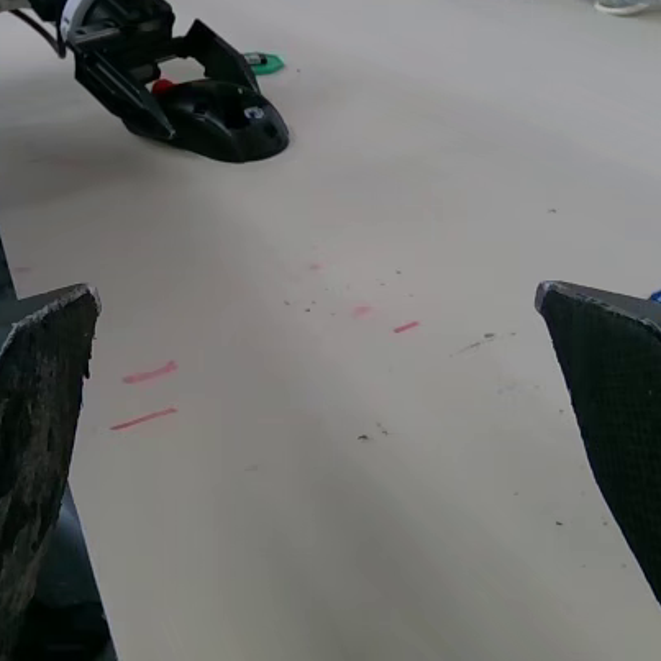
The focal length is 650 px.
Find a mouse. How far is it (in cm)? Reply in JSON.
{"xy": [222, 120], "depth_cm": 38.8}
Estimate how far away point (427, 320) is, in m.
0.263
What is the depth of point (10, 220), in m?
0.341
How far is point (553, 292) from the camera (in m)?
0.099
